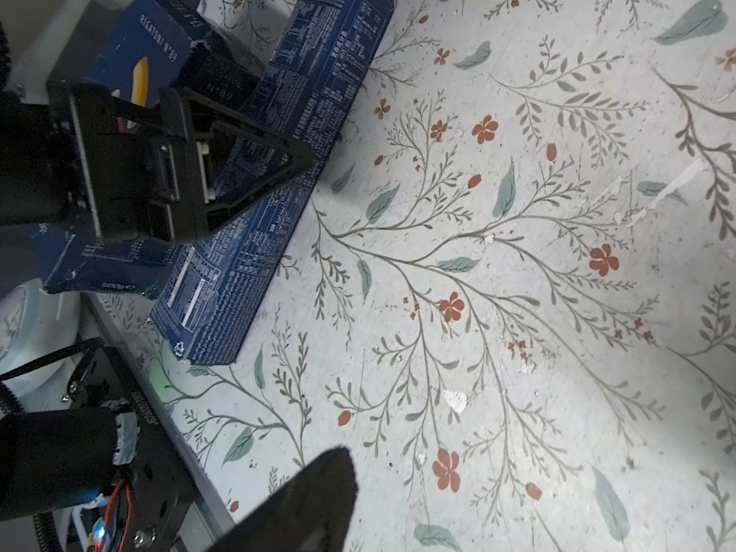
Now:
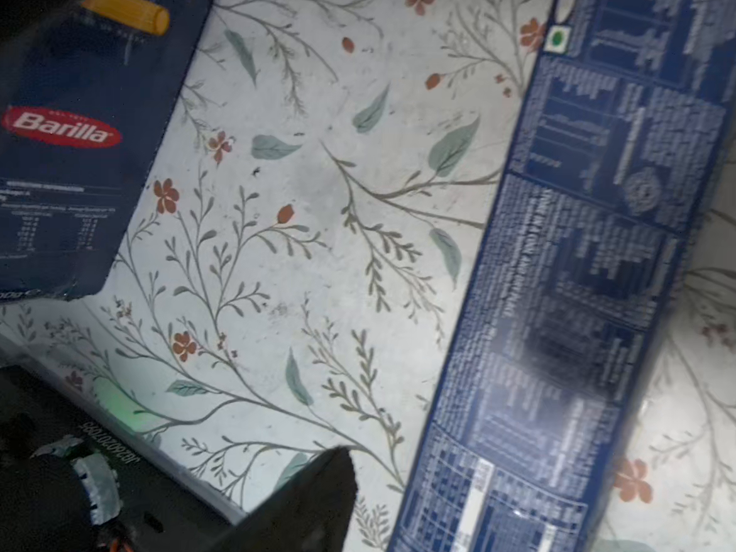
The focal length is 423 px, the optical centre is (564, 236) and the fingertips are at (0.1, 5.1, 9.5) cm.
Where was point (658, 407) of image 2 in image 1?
[473, 407]
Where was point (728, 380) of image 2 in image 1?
[521, 387]
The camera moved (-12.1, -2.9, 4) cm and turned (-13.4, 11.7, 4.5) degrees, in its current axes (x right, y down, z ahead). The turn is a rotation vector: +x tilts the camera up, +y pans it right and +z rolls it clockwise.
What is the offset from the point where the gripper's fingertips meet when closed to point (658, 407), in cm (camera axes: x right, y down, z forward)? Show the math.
In image 1: (473, 407)
Lens distortion: small
Without the rotation = (473, 407) rotated by (13.4, -11.7, -4.5) degrees = (397, 317)
Shift in x = 397 - 658 = -261 px
Pixels from centre = 397 - 564 = -167 px
Depth = (focal length * move right - pixels from centre * move ahead) / shift = (423 * (-12.1) - (-167) * 4) / (-261) = (-5118.3 - (-668)) / (-261) = -4450.3 / (-261) = 17.1 cm
Right of the camera ~ 3.8 cm
Down from the camera ~ 6.4 cm
From the fingertips = (right, down, depth) - fingertips = (3.8, 6.4, 17.1) - (0.1, 5.1, 9.5) = (3.7, 1.3, 7.6) cm
Between the fingers? no
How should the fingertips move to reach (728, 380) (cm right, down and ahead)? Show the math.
In image 1: (521, 387)
Lens distortion: small
Without the rotation = (521, 387) rotated by (13.4, -11.7, -4.5) degrees = (443, 292)
Shift in x = 443 - 728 = -285 px
Pixels from centre = 443 - 564 = -121 px
Depth = (focal length * move right - pixels from centre * move ahead) / shift = (423 * (-12.1) - (-121) * 4) / (-285) = (-5118.3 - (-484)) / (-285) = -4634.3 / (-285) = 16.3 cm
Right of the camera ~ 6.4 cm
Down from the camera ~ 5.2 cm
From the fingertips = (right, down, depth) - fingertips = (6.4, 5.2, 16.3) - (0.1, 5.1, 9.5) = (6.3, 0.1, 6.8) cm
Between the fingers? no
